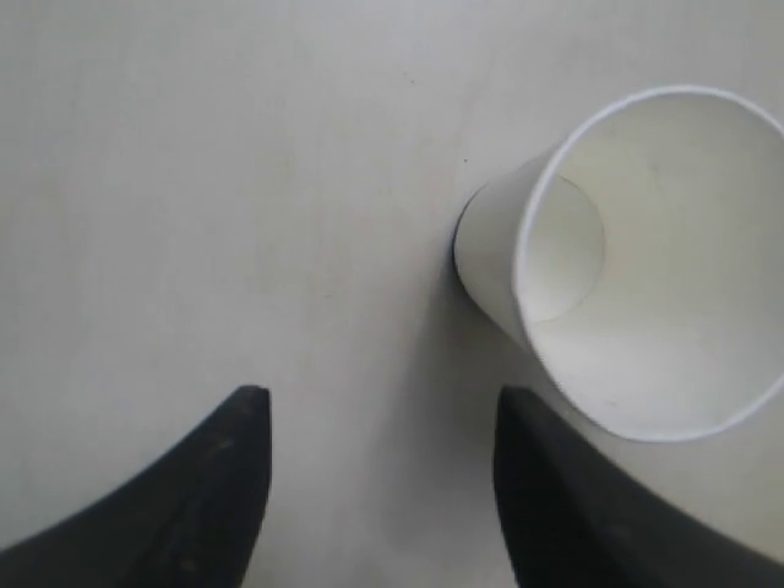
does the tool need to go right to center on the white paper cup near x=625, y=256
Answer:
Yes.
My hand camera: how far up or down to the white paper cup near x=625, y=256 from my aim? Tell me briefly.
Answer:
Go 0.5 cm up.
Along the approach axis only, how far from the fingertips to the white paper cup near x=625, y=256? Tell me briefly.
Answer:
8.8 cm forward.
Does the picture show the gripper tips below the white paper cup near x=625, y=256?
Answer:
Yes.
